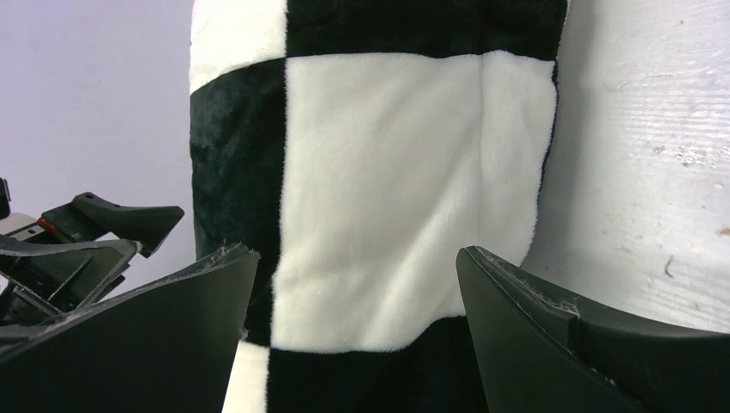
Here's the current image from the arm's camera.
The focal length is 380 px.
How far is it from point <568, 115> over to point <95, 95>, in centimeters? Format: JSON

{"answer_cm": 78.6}

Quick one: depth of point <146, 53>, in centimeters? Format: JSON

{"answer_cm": 70.8}

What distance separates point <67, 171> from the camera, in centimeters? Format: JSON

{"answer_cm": 68.8}

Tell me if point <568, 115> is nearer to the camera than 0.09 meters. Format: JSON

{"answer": false}

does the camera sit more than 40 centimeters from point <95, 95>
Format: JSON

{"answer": true}

